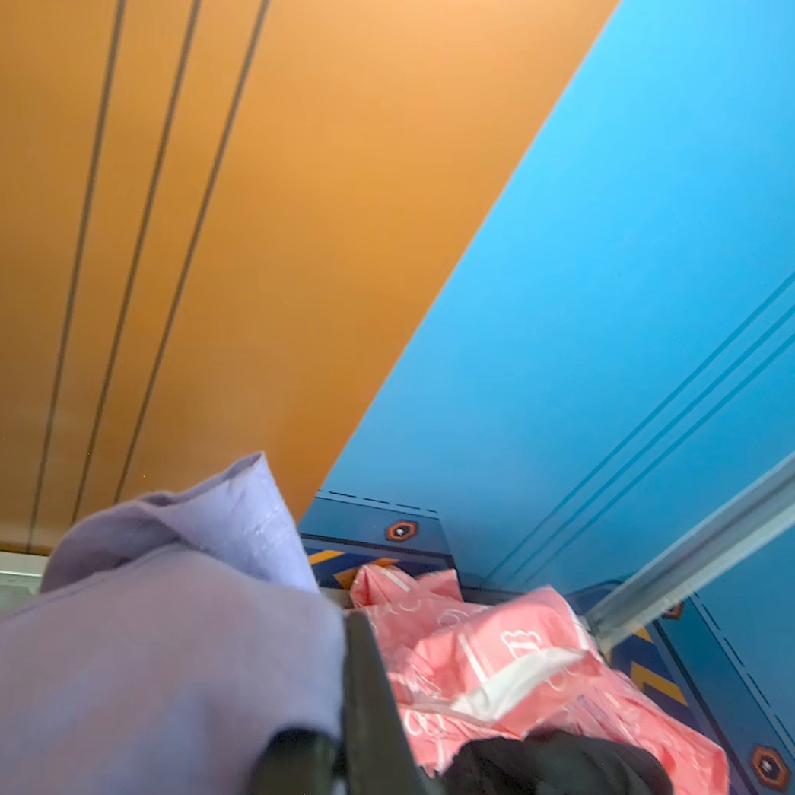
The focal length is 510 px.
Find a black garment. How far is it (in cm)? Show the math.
Position in the image: (505, 775)
Opposite edges: (443, 773), (666, 773)
Size in pixels = 666 - 443 = 223 px
Actual size ≈ 20.8 cm
Distance from the camera = focal length · actual size / size in pixels = 510 · 20.8 / 223 = 47.6 cm
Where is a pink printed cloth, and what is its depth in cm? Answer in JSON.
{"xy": [490, 671], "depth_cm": 45.7}
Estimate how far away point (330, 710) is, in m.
0.070
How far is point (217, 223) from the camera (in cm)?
37.0
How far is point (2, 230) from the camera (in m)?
0.354
